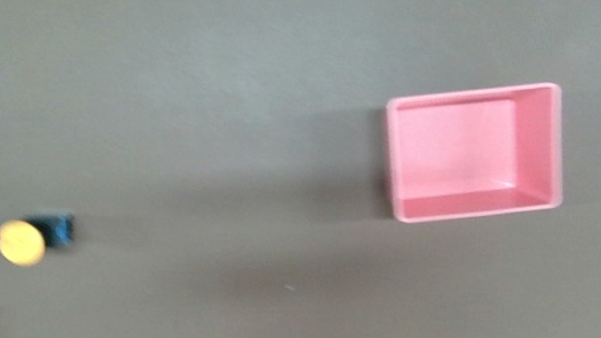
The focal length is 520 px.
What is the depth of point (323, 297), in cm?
54.1
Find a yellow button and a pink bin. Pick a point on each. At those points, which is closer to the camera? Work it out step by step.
Yellow button: pixel (20, 241), depth ≈ 45.2 cm
Pink bin: pixel (474, 153), depth ≈ 51.2 cm
Comparison: 45.2 < 51.2
Closer: yellow button
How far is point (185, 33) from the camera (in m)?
0.49
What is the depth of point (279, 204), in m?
0.52
